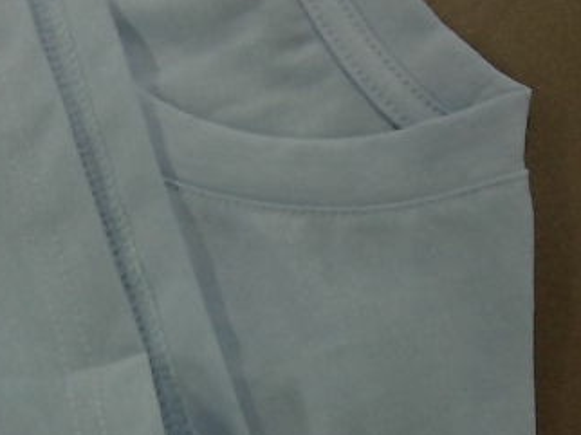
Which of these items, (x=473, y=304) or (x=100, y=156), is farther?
(x=100, y=156)

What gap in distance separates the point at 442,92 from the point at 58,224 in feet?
0.325

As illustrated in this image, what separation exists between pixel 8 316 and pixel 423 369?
10.2 centimetres

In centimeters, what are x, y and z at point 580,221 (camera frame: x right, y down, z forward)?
(6.4, 0.1, 19.1)

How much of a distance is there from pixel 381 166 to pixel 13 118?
96 millimetres

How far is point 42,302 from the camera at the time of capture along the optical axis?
0.203 metres

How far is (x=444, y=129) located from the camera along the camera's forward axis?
0.198 meters

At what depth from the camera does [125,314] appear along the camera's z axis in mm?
199

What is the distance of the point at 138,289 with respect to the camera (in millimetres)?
200

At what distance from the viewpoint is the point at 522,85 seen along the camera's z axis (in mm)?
198

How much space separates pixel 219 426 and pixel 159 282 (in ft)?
0.123

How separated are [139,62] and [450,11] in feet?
0.256

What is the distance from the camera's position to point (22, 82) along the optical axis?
218mm

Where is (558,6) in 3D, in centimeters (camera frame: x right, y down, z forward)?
(6.2, -4.9, 20.3)

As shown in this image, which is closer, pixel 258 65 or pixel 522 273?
pixel 522 273

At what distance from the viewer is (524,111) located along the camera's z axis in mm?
197

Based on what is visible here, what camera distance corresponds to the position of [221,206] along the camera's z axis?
0.203m

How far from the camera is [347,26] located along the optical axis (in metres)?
0.210

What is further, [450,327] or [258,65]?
[258,65]

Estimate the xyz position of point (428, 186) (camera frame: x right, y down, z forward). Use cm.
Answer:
(3.2, -0.7, 19.6)

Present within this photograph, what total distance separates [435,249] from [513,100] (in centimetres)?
3.9
